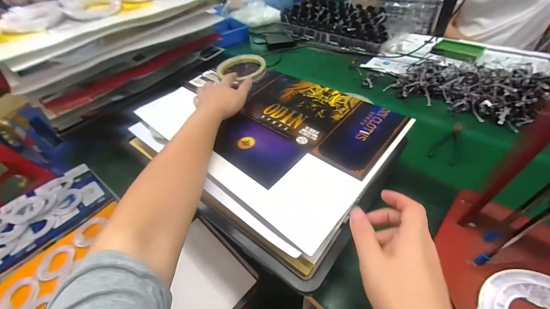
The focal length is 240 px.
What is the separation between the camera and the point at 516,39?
2.978ft

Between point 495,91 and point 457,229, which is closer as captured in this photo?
point 457,229

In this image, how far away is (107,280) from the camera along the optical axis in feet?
0.638

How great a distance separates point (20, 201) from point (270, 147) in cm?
152.2

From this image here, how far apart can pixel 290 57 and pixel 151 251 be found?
2.895 ft

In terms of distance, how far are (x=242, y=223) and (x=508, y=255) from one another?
37.3 centimetres

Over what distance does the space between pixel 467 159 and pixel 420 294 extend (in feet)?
1.421

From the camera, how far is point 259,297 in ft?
3.019

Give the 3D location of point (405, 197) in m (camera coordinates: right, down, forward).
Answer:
(0.152, 0.051, 0.276)

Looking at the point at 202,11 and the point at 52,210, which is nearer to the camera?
the point at 202,11

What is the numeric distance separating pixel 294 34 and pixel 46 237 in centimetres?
141.6

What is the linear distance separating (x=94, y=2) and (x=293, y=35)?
695 mm

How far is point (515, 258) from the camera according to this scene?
1.055 ft

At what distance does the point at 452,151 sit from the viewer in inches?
20.92

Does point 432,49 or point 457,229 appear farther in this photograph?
point 432,49

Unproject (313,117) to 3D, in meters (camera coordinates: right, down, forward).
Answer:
(0.073, -0.071, 0.454)

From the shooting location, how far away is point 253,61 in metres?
0.628

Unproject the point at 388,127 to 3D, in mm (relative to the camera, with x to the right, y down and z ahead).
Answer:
(198, -47, 413)

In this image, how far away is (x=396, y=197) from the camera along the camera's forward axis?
0.932 ft

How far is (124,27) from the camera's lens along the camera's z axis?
24.34 inches

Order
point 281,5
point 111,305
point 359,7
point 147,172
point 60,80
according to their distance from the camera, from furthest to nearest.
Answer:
point 281,5 → point 359,7 → point 60,80 → point 147,172 → point 111,305

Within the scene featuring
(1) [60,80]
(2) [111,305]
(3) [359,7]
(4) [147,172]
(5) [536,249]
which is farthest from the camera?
(3) [359,7]

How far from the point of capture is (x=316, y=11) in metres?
1.048
